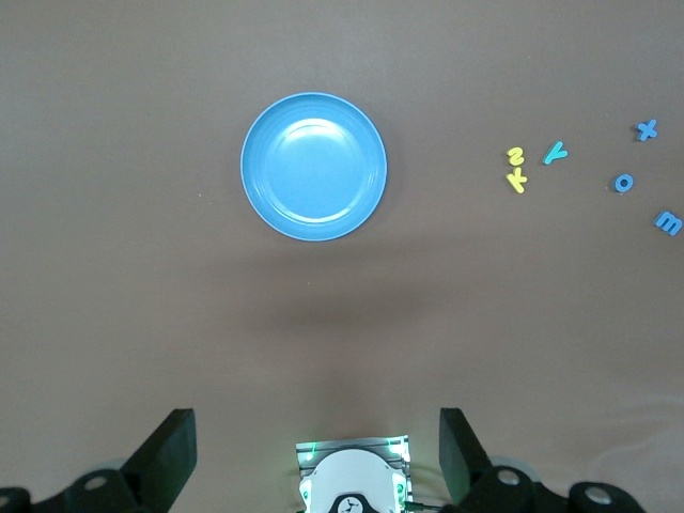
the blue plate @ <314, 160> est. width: 19.7 cm
